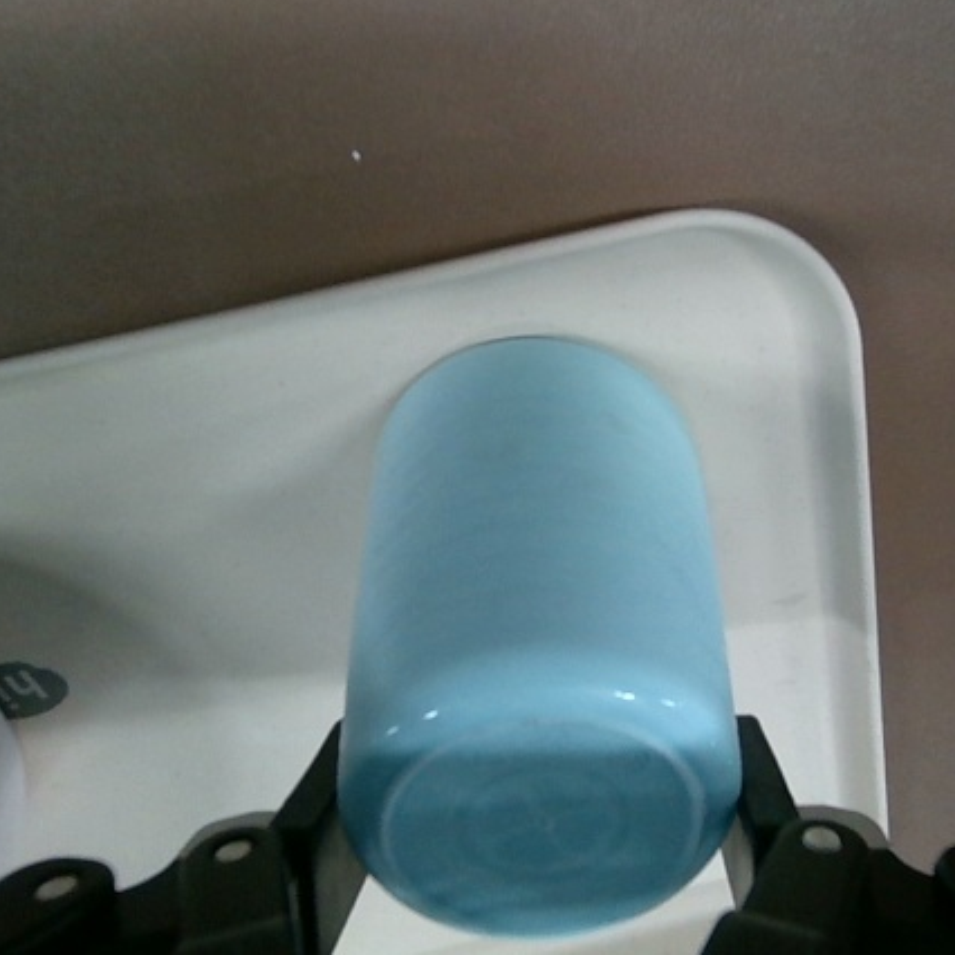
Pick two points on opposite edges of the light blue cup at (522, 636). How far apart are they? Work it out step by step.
True size ≈ 5.7 cm
Edge pixels: (355, 636), (722, 636)
Size in the image = 722 - 355 = 367 px
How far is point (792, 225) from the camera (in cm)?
17.6
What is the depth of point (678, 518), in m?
0.152
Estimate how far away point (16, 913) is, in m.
0.099
